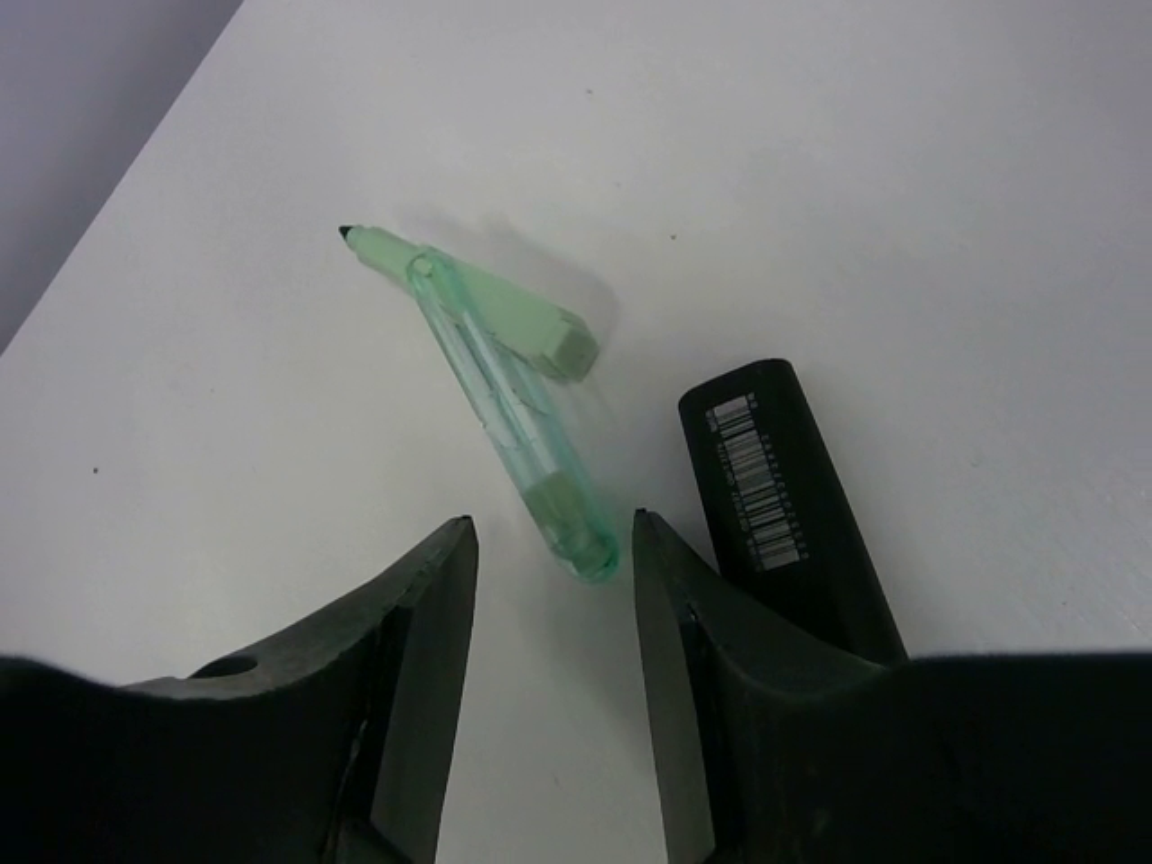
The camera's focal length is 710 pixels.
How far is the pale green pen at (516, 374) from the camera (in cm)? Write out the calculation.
Actual span ~ 2.9 cm
Endpoints: (471, 405), (585, 329)
Span in the image = sqrt((585 - 471)**2 + (405 - 329)**2) = 137 px
Distance = focal length * actual span / span in the image = 710 * 2.9 / 137 = 15.0 cm
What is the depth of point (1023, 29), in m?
0.126
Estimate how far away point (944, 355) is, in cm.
12.5
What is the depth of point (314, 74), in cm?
22.8
